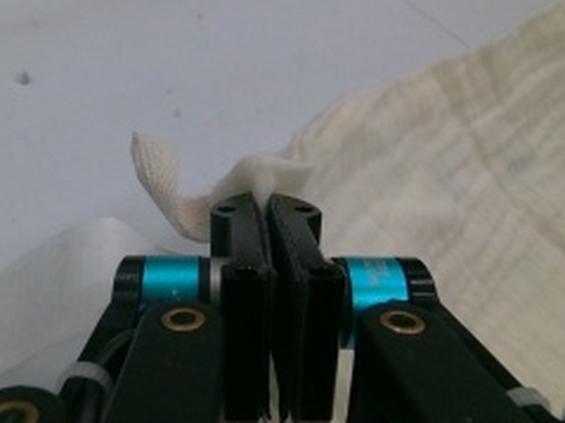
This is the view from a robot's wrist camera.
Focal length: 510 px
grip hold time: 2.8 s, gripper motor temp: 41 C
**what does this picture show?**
A wrist-camera view of a black and blue gripper holding a pale, wrinkled cloth over a light surface.

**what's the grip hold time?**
The grip hold time is 2.8 s.

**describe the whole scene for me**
A black gripper with bright blue cylindrical parts has its two fingers closed on a piece of pale fabric. A wrinkled cream cloth spreads out to the right, and a strip of fabric curls up to the left of the fingertips. It all sits on a plain light-coloured surface.

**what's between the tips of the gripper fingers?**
A bit of the pale fabric is pinched between the fingertips.

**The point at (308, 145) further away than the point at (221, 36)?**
Nope

